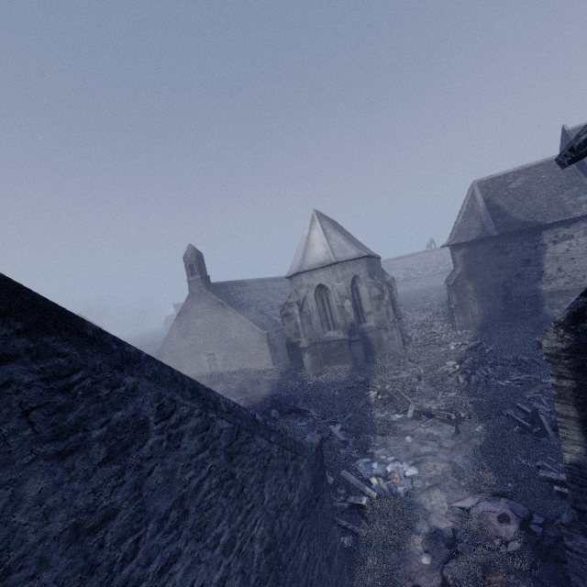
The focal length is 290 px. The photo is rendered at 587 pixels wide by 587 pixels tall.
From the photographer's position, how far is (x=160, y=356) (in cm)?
3148

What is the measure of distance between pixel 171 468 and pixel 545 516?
25.9ft

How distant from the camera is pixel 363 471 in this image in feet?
31.1

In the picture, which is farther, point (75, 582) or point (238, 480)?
point (238, 480)

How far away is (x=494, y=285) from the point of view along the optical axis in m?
21.6

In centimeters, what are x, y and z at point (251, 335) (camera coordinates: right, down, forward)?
(-382, 382, 2688)

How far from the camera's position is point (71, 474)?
2.25 meters

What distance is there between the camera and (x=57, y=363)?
2311mm

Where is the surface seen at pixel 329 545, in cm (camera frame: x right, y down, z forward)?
(67, 465, 543)

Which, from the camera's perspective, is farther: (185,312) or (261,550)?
(185,312)

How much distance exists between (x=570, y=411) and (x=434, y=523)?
525cm

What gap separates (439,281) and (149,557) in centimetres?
7533

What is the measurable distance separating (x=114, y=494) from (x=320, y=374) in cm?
1917

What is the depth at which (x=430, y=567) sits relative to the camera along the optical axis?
6074 millimetres

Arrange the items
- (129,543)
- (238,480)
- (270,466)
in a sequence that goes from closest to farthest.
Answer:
(129,543), (238,480), (270,466)

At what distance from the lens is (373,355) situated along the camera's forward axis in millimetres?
21062

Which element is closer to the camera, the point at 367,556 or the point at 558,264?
the point at 367,556

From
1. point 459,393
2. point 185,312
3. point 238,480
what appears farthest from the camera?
point 185,312

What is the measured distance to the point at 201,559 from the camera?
3.07 m

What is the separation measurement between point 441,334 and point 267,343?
47.2 ft

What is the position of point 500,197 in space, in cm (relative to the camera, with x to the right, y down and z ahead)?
(1551, -719, 2202)

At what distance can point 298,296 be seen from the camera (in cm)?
2314

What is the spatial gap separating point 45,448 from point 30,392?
424mm
